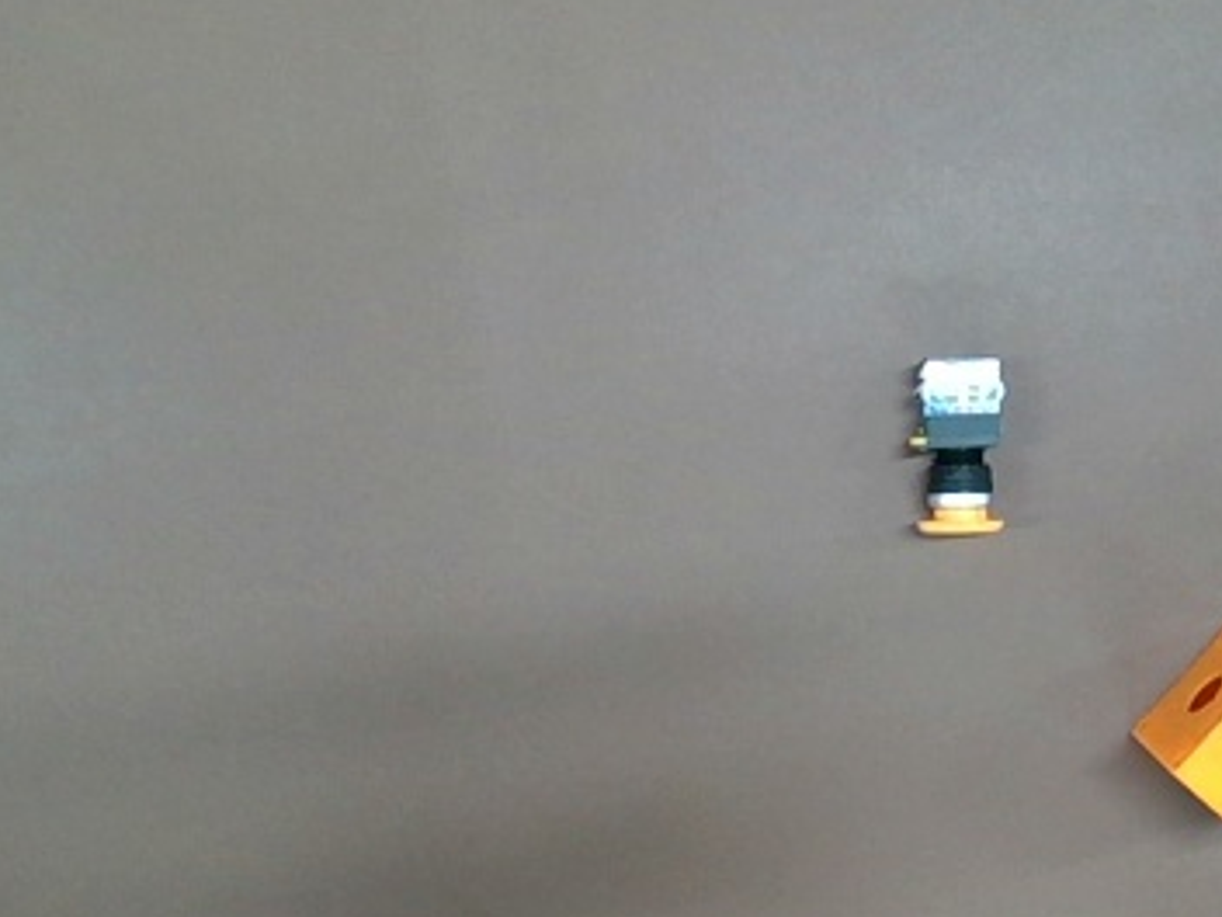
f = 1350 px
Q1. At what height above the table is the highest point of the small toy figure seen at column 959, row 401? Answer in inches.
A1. 1.1

